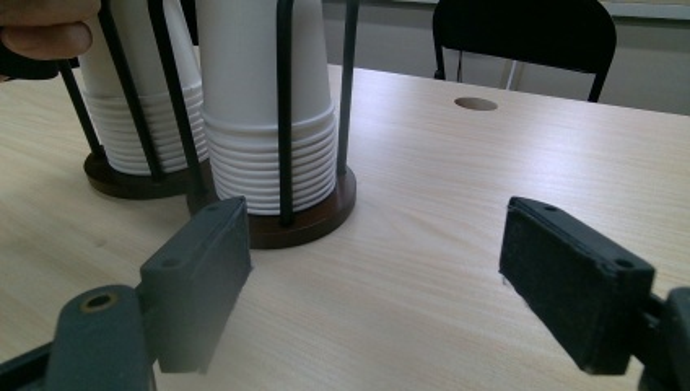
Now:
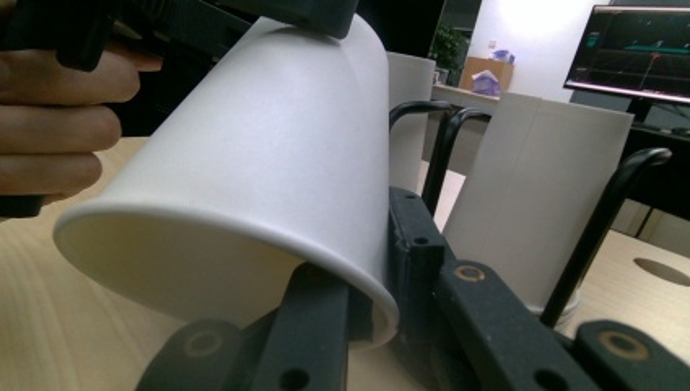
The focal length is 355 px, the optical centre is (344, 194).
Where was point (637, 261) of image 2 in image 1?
[457, 100]
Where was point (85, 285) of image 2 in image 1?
out of view
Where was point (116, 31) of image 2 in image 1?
out of view
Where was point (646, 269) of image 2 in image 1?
[462, 105]
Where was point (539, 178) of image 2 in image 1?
[231, 18]
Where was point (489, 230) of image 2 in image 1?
[217, 84]
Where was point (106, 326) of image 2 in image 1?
out of view
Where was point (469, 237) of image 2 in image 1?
[209, 97]
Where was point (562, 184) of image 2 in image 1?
[251, 19]
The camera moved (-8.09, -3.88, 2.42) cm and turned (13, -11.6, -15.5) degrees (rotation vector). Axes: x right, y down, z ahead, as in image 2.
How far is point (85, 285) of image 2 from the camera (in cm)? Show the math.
In image 1: out of view, so can't triangulate
Depth by eye ≈ 20.0 cm
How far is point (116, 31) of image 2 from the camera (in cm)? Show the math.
In image 1: out of view, so can't triangulate
Depth by eye ≈ 14.7 cm
